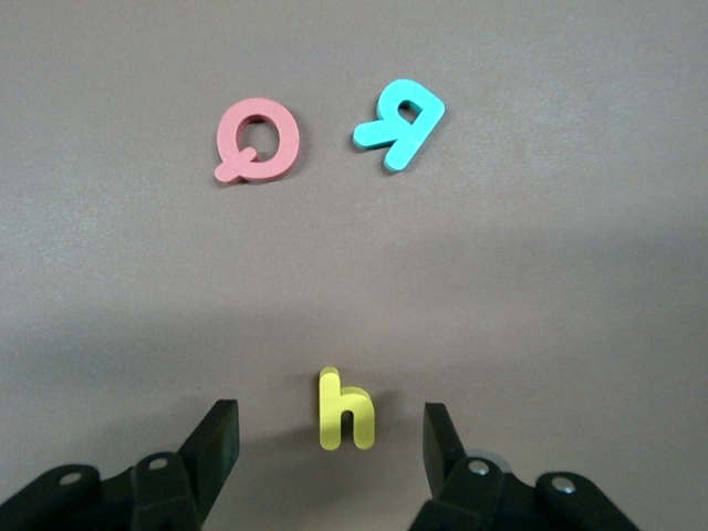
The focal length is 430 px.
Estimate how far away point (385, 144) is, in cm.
17.8
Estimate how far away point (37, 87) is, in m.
0.17
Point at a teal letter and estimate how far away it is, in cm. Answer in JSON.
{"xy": [392, 129], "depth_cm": 17.3}
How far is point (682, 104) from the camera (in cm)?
18.9
